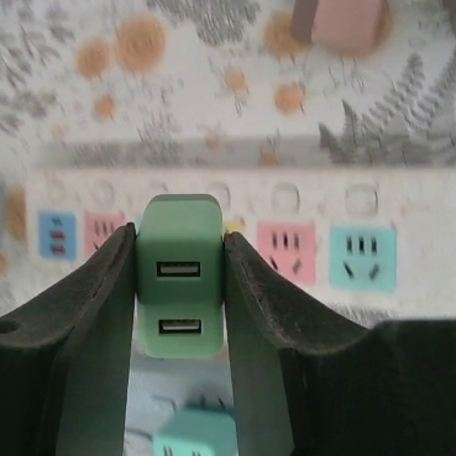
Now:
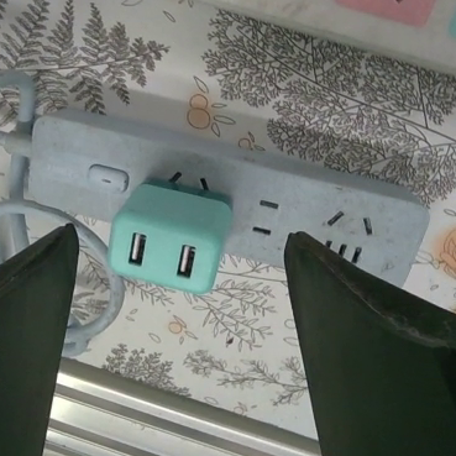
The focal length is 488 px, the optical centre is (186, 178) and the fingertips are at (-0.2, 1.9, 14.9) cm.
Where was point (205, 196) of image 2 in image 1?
[216, 412]
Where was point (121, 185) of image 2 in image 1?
[171, 408]
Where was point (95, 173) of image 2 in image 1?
[154, 403]
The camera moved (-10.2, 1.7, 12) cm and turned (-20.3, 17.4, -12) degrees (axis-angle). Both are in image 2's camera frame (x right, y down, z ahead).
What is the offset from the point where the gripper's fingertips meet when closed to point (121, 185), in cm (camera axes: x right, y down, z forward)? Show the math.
In image 1: (171, 408)
Lens distortion: small
With the camera's turn undone = (171, 408) rotated by (20.3, -17.4, 12) degrees = (-5, 205)
Shift in x = -5 - 121 = -126 px
Pixels from centre = -5 - 186 = -191 px
Depth = (focal length × move right - pixels from centre × move ahead) / shift = (488 × (-10.2) - (-191) × 12) / (-126) = (-4977.6 - (-2292)) / (-126) = -2685.6 / (-126) = 21.3 cm
Right of the camera = (x - centre x) × depth / focal length = (121 - 186) × 21.3 / 488 = -2.8 cm
Down from the camera = (y - centre y) × depth / focal length = (185 - 178) × 21.3 / 488 = 0.3 cm
Offset = (right, down, depth) - fingertips = (-2.8, 0.3, 21.3) - (-0.2, 1.9, 14.9) = (-2.6, -1.6, 6.4) cm
Between the fingers? no
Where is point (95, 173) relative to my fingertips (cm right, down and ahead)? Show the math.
In image 1: (154, 403)
Lens distortion: small
With the camera's turn undone = (154, 403) rotated by (20.3, -17.4, 12) degrees = (-22, 199)
Shift in x = -22 - 95 = -117 px
Pixels from centre = -22 - 186 = -208 px
Depth = (focal length × move right - pixels from centre × move ahead) / shift = (488 × (-10.2) - (-208) × 12) / (-117) = (-4977.6 - (-2496)) / (-117) = -2481.6 / (-117) = 21.2 cm
Right of the camera = (x - centre x) × depth / focal length = (95 - 186) × 21.2 / 488 = -4.0 cm
Down from the camera = (y - centre y) × depth / focal length = (173 - 178) × 21.2 / 488 = -0.2 cm
Offset = (right, down, depth) - fingertips = (-4.0, -0.2, 21.2) - (-0.2, 1.9, 14.9) = (-3.8, -2.1, 6.3) cm
Between the fingers? no
